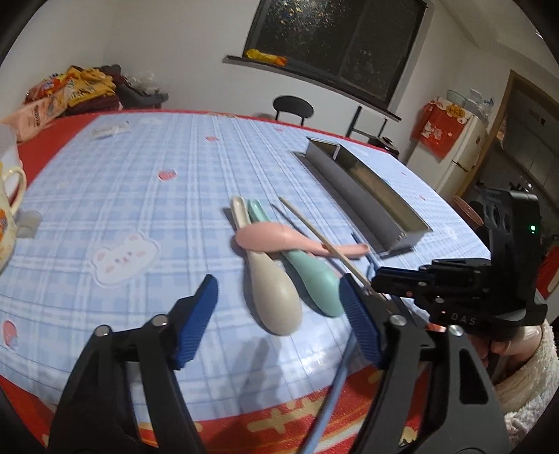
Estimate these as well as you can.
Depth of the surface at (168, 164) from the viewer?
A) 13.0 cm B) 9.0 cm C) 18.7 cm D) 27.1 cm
D
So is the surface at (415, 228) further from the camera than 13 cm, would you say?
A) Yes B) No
A
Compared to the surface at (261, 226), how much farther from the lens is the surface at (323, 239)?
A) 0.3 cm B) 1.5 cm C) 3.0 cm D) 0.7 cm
C
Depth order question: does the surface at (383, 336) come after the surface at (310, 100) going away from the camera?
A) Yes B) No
B
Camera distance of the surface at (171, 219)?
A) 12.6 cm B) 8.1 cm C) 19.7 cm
C
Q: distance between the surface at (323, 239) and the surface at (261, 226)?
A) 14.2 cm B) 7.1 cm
B
